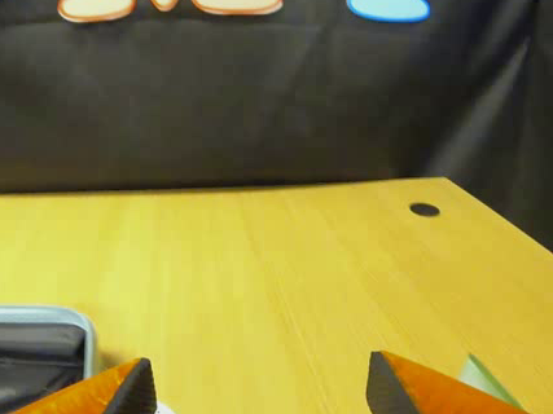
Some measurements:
> Who's farther from the camera here, the table seen at (237, 281) or the point at (39, 378)? Tell me briefly.
Farther: the table seen at (237, 281)
> Estimate the true distance between the point at (215, 201) and the table seen at (237, 281). Tell me briefly.
Looks like 0.23 m.
> Let me know the depth of the point at (197, 216). Tell me briefly.
Somewhere near 0.61 m.
> Compared with the point at (246, 236), is the point at (364, 79) closer to the camera? (Y/N)
N
> What's the as-the-crow-flies distance from the point at (246, 236) to the point at (336, 51)? Tell me briefly.
Looks like 0.37 m.
> Tell me if the point at (336, 51) is nearer to the camera than 0.9 m. (Y/N)
Y
> Estimate depth: the point at (215, 201). Tell me briefly.
Close to 0.66 m.
> The point at (44, 268) — depth? Tell me briefly.
0.45 m, roughly.
